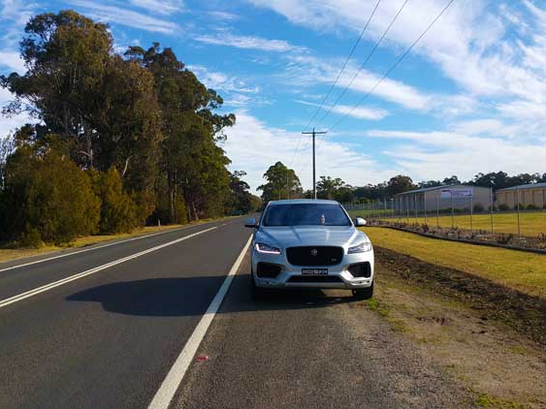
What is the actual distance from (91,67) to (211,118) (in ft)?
95.9

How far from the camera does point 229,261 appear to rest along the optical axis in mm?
15811

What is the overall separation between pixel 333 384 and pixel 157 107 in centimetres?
4104

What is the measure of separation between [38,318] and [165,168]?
185 ft

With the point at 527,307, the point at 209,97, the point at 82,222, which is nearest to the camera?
the point at 527,307

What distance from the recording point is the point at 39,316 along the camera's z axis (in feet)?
26.8

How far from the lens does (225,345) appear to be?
6.38 metres

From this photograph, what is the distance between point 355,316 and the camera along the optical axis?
26.7 ft

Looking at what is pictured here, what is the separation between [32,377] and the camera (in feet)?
17.3

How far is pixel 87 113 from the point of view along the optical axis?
42033mm

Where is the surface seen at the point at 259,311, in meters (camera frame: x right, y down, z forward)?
(-0.21, 1.61, 8.43)

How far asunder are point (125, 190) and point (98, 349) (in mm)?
40730

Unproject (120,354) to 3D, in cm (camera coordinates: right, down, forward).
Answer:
(-165, 163, 603)

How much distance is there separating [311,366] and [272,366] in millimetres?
395

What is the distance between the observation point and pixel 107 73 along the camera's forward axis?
40746mm

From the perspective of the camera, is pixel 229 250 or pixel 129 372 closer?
pixel 129 372

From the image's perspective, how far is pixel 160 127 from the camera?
1808 inches

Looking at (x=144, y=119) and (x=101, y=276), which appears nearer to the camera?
(x=101, y=276)

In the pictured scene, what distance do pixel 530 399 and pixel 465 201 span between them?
70.2 m

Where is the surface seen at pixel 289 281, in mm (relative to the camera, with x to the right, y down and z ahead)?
(249, 1178, 8608)

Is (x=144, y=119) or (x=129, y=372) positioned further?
(x=144, y=119)

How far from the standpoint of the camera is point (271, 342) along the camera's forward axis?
6538mm

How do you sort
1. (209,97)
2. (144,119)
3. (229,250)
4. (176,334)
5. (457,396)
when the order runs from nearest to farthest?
(457,396)
(176,334)
(229,250)
(144,119)
(209,97)
